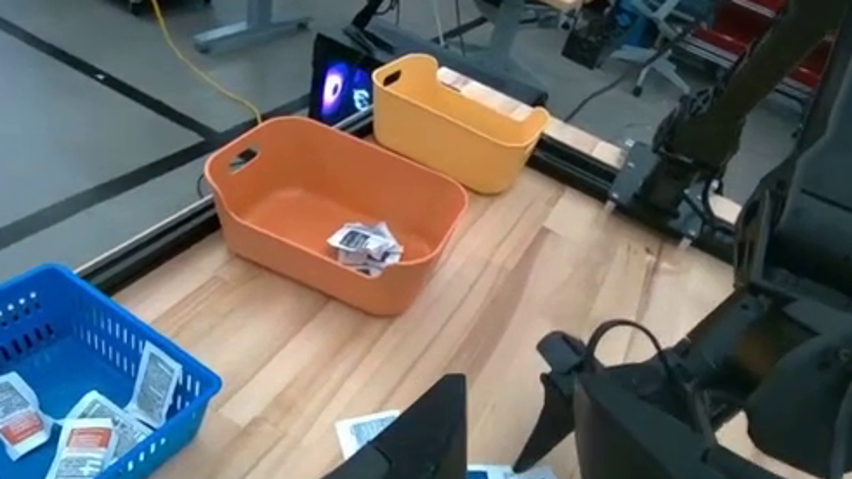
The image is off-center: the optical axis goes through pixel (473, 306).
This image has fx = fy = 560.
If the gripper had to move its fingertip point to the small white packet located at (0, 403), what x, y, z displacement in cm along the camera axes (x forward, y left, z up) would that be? [23.3, 30.2, -4.2]
